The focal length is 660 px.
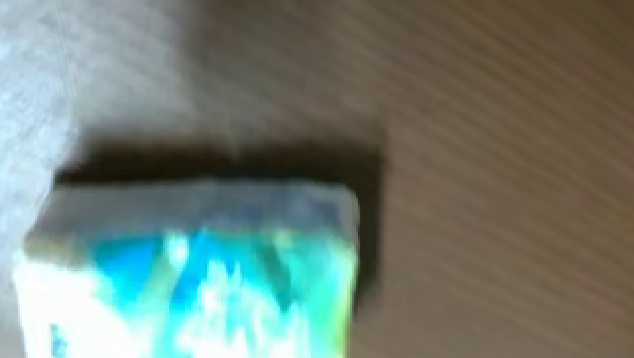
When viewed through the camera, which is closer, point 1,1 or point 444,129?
point 1,1

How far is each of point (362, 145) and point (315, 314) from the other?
0.04 metres

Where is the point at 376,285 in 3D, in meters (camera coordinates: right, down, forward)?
(0.016, 0.029, 0.180)

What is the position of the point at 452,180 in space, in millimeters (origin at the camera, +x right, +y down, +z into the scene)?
(34, 0, 165)

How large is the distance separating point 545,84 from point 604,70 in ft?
0.05

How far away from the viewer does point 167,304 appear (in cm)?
13.5

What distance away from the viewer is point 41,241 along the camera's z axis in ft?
0.43

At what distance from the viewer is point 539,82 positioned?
0.506ft

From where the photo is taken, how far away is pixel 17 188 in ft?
0.50

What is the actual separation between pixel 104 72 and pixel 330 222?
58mm

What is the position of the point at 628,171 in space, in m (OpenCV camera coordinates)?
(0.080, -0.002, 0.170)

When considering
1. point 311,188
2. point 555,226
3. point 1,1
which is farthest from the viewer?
point 555,226

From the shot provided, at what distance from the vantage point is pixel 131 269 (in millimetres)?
132

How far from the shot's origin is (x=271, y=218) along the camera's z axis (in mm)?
142

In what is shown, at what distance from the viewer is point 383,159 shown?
160 mm

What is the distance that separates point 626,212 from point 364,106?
0.08 metres

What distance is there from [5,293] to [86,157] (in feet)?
0.15

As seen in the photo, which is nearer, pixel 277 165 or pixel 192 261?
pixel 192 261

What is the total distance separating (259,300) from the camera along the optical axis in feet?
0.45

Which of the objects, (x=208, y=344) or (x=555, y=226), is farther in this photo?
(x=555, y=226)

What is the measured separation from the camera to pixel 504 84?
6.04 inches

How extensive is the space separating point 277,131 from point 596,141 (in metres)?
0.08

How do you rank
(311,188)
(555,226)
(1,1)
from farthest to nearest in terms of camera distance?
1. (555,226)
2. (311,188)
3. (1,1)
